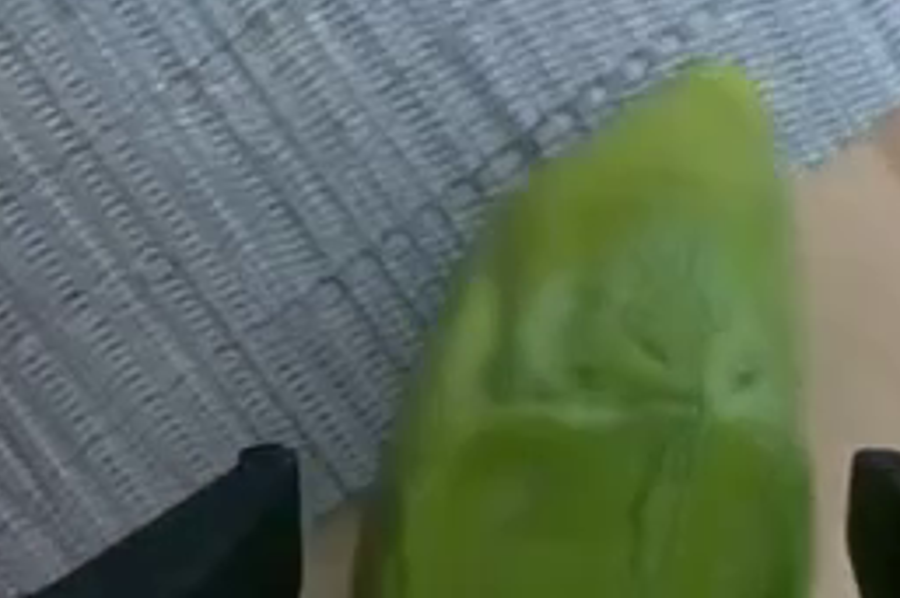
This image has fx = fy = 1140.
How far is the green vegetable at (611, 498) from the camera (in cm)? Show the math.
Real size ≈ 3.7 cm
Edge pixels: (385, 479), (811, 515)
Size in pixels = √((811 − 385)² + (515 − 479)²) = 428 px
Distance from the camera = focal length × real size ÷ size in pixels = 1140 × 3.7 ÷ 428 = 9.9 cm
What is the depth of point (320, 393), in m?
0.118
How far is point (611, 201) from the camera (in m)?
0.097
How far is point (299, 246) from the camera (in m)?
0.116
